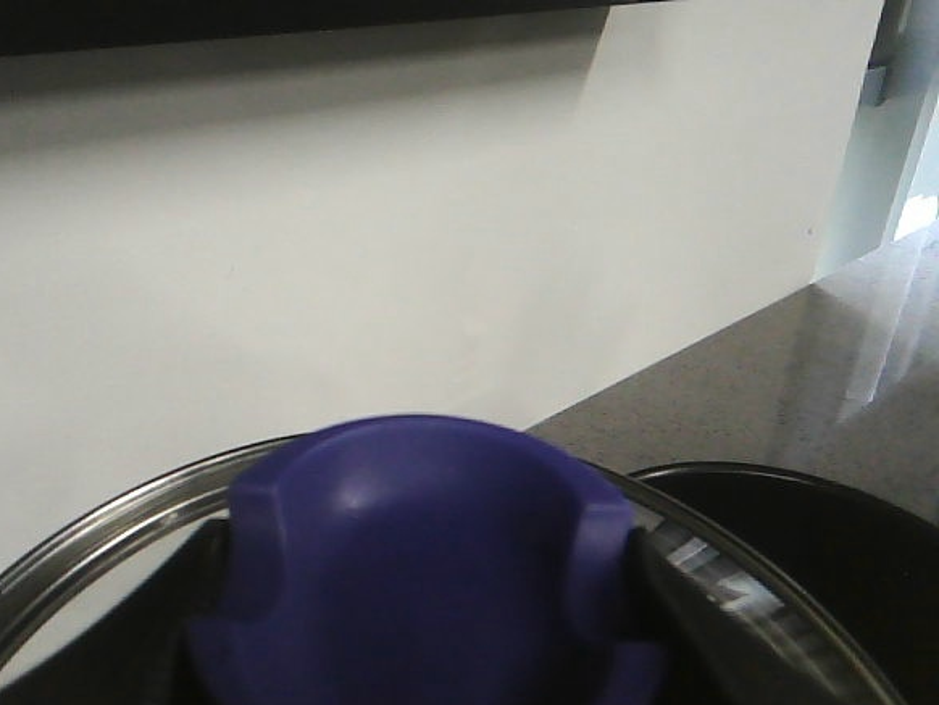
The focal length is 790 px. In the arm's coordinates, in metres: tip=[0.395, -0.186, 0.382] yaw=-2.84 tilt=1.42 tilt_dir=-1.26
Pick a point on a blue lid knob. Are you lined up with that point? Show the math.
Blue lid knob: at (423, 589)
Going straight down, the gripper lands at: (421, 581)
Error right in the picture ≈ 0.000 m
Error up in the picture ≈ -0.006 m
Picture right, in the arm's axes = (cos(yaw), sin(yaw)) = (cos(-2.84), sin(-2.84)) = (-0.955, -0.297)
Picture up, in the arm's axes = (-sin(yaw), cos(yaw)) = (0.297, -0.955)
Move = error right × picture right + error up × picture up = 0.000 × (-0.955, -0.297) + (-0.006) × (0.297, -0.955) = (-0.002, 0.006) m
Goal = tip + move = (0.395, -0.186) + (-0.002, 0.006) = (0.393, -0.180) m
Length of the move = √((-0.002)² + 0.006²) = 0.006 m
Lined up (within 0.02 m)? 0.006 < 0.02, so yes
